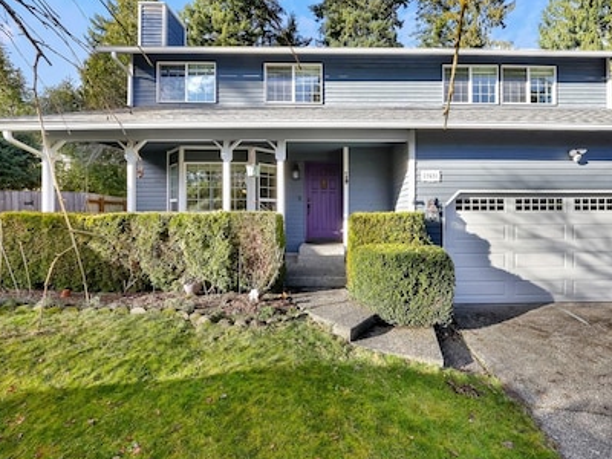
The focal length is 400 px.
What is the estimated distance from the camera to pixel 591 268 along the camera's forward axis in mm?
6349

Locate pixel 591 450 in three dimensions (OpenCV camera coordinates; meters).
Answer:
(2.28, 1.74, 3.13)

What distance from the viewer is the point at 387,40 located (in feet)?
57.1

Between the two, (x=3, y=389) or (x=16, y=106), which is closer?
(x=3, y=389)

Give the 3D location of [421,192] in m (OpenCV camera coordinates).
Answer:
(1.95, -0.64, 6.51)

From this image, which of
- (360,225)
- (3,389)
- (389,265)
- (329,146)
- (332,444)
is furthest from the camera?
(329,146)

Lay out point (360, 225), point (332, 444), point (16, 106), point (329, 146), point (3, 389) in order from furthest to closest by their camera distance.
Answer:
point (16, 106), point (329, 146), point (360, 225), point (3, 389), point (332, 444)

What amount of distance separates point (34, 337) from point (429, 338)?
14.7ft

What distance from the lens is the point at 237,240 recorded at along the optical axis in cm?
616

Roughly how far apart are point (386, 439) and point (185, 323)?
116 inches

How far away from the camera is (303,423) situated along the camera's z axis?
11.5 feet

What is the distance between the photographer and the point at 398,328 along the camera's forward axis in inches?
202

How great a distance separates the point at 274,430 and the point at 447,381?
1802 millimetres

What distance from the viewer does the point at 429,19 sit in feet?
59.1

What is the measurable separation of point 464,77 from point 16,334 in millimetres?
9057

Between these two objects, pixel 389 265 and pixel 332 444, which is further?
pixel 389 265

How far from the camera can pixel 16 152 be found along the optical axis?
14.6 meters

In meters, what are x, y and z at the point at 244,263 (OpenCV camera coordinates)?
(-0.89, 0.49, 6.20)

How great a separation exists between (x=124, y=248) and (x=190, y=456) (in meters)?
3.94

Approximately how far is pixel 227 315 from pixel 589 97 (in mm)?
9266

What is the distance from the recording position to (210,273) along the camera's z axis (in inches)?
244

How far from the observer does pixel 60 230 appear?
6.50 m

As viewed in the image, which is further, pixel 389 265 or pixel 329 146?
pixel 329 146
